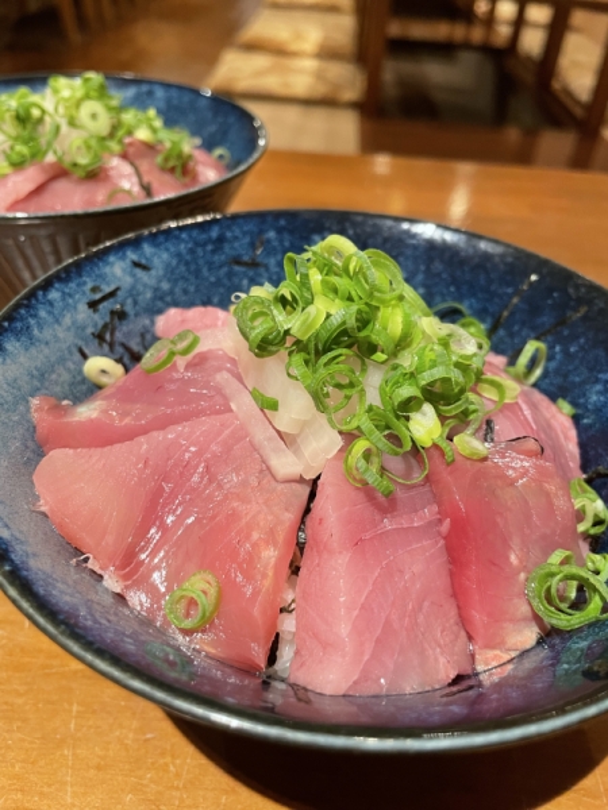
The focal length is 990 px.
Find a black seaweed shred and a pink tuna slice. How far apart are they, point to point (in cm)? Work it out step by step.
Black seaweed shred: pixel (512, 304), depth ≈ 30.3 cm
Pink tuna slice: pixel (183, 524), depth ≈ 23.8 cm
Offset in the image plane ≈ 11.0 cm
Depth offset = 30.3 - 23.8 = 6.5 cm
Straight-line distance = √(offset in the image plane² + depth offset²) = √(11.0² + 6.5²) = 12.8 cm
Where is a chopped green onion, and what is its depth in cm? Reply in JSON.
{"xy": [368, 335], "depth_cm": 25.0}
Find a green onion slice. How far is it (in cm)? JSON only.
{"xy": [195, 602], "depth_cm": 22.6}
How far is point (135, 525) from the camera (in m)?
0.238
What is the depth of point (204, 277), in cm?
30.8
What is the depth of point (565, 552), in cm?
23.9
